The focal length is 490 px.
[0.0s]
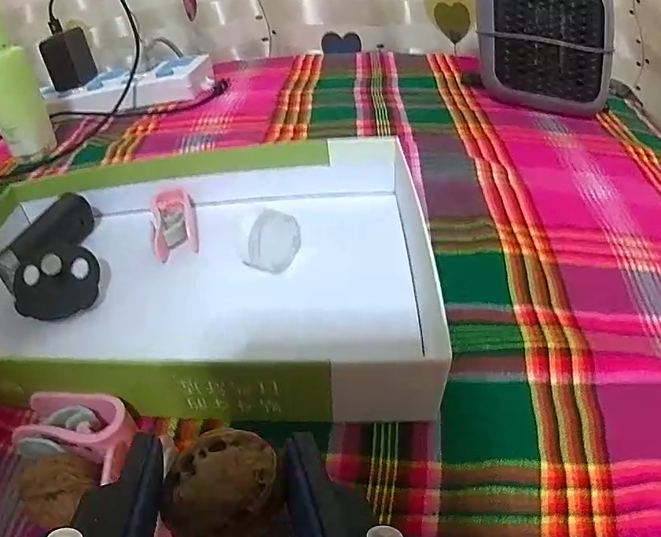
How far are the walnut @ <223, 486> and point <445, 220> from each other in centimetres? 19.2 centimeters.
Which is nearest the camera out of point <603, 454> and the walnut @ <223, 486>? The walnut @ <223, 486>.
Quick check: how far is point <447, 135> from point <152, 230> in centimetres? 21.4 centimeters.
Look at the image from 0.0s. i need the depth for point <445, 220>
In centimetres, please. 25.4 centimeters.
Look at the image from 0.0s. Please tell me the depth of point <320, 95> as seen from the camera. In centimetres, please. 40.7 centimeters.
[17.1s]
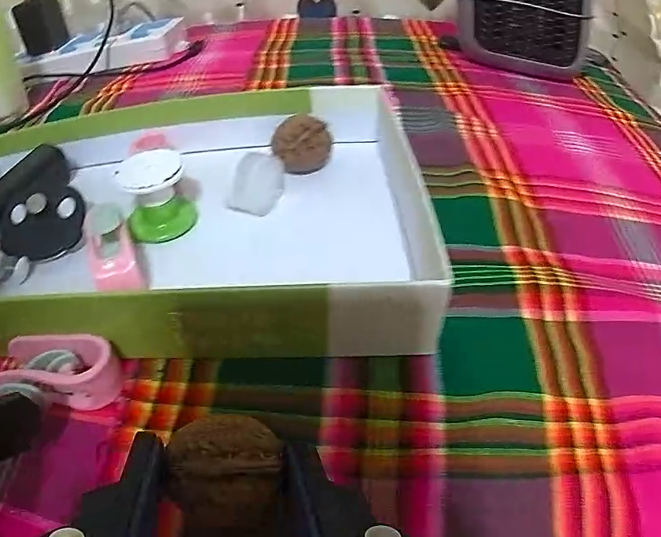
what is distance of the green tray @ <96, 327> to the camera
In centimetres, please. 14.8 centimeters.
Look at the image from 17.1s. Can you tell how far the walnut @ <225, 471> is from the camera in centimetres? 9.9 centimeters.
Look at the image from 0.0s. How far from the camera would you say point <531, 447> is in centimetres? 15.3 centimeters.
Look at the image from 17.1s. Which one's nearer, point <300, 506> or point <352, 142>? Point <300, 506>.
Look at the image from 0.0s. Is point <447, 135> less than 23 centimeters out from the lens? No.
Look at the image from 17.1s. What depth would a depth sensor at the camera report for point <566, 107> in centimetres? 33.2 centimeters.
